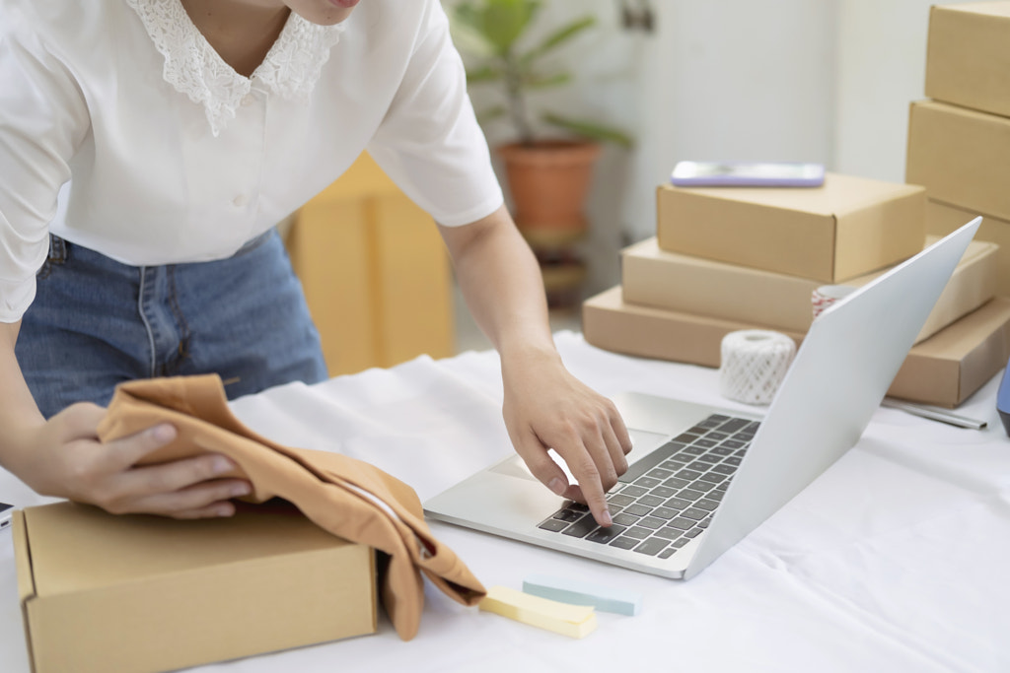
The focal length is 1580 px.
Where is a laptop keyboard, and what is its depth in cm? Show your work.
Pixel: (667, 491)
Edge pixels: (574, 537), (757, 424)
Size in the image = √((757 - 574)² + (537 - 424)²) = 215 px
Actual size ≈ 17.2 cm
Distance from the camera = focal length × actual size / size in the image = 1580 × 17.2 / 215 = 126.4 cm
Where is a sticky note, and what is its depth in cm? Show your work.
Pixel: (541, 612)
Edge pixels: (484, 597), (595, 626)
Size in the image = √((595 - 484)² + (626 - 597)²) = 115 px
Actual size ≈ 8.0 cm
Distance from the camera = focal length × actual size / size in the image = 1580 × 8.0 / 115 = 109.9 cm
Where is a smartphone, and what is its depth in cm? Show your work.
Pixel: (747, 173)
Edge pixels: (672, 173), (824, 173)
Size in the image = 824 - 672 = 152 px
Actual size ≈ 15.8 cm
Distance from the camera = focal length × actual size / size in the image = 1580 × 15.8 / 152 = 164.2 cm
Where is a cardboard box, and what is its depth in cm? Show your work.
Pixel: (779, 288)
Edge pixels: (624, 285), (994, 291)
Size in the image = √((994 - 624)² + (291 - 285)²) = 370 px
Actual size ≈ 37.3 cm
Distance from the camera = focal length × actual size / size in the image = 1580 × 37.3 / 370 = 159.3 cm
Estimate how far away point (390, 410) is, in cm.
150.3
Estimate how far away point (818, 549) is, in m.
1.19
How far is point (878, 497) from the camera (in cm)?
127.4
